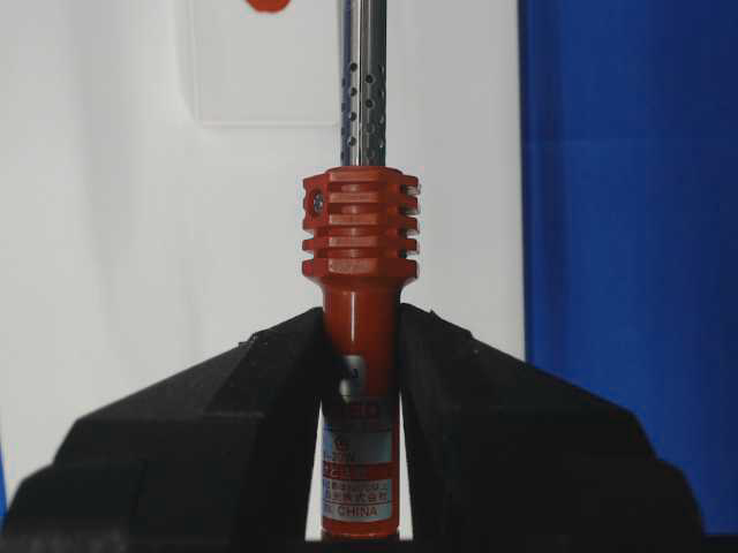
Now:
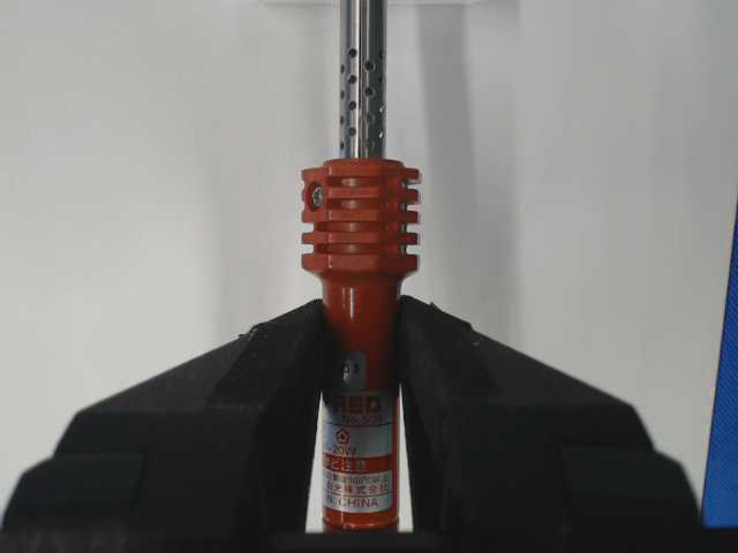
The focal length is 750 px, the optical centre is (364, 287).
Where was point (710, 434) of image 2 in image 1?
hidden
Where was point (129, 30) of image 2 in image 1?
[112, 137]
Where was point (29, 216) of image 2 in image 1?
[40, 257]
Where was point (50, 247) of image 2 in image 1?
[53, 278]
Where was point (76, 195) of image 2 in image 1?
[72, 243]
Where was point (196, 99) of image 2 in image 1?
[155, 180]
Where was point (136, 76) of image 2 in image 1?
[115, 166]
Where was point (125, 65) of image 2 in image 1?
[108, 158]
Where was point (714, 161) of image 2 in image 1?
[501, 219]
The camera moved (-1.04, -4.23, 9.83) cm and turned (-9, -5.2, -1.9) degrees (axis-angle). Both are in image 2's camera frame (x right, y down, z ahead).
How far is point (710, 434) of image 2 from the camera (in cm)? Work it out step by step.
Same point in image 1: hidden, so can't triangulate
Estimated depth ≈ 24.7 cm
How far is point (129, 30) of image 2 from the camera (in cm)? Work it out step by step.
Same point in image 1: (112, 137)
Lens distortion: small
With the camera's turn undone = (112, 137) rotated by (9, 5.2, 1.9) degrees = (183, 8)
Shift in x = 183 − 129 = 54 px
Pixels from centre = 183 − 364 = -181 px
Depth = (focal length × move right − pixels from centre × move ahead) / shift = (750 × (-1.04) − (-181) × 9.83) / 54 = (-780 − (-1779.23)) / 54 = 999.23 / 54 = 18.5 cm
